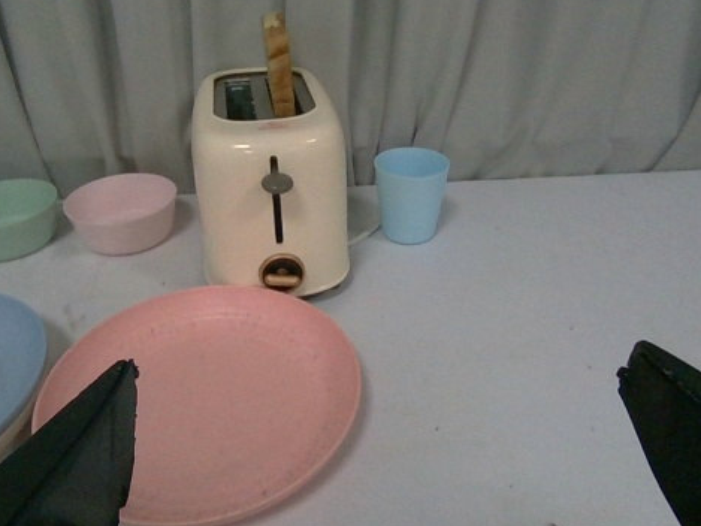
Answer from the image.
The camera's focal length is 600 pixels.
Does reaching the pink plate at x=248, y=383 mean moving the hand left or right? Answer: left
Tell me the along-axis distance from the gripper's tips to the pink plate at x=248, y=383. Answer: 26 centimetres
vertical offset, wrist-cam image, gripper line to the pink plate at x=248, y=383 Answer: down: 26 centimetres
